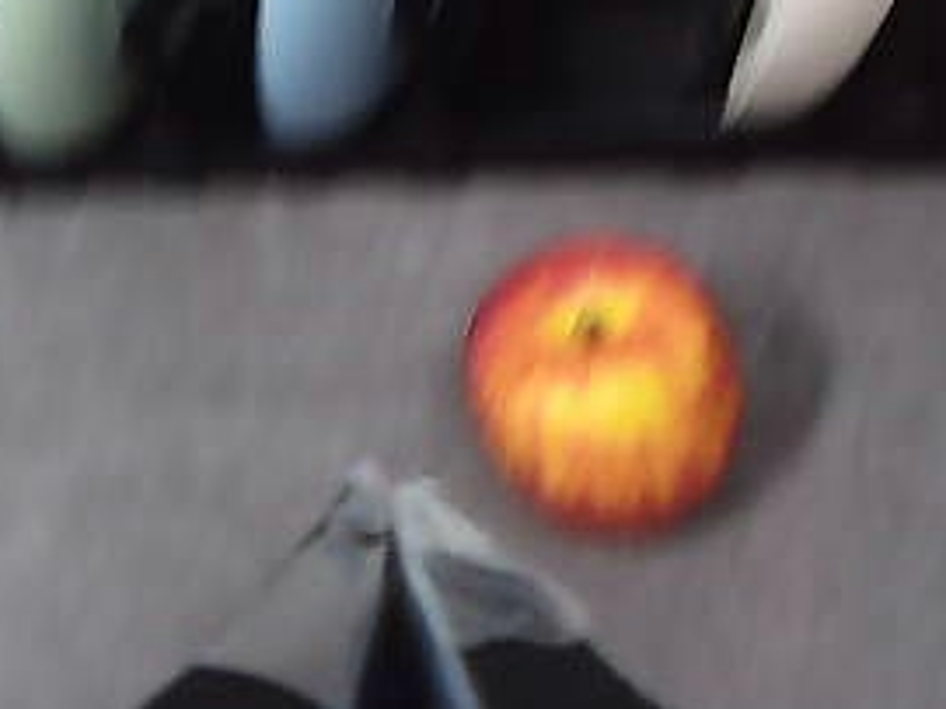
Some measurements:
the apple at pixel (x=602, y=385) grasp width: 7 cm
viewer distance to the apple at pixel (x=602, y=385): 38 cm
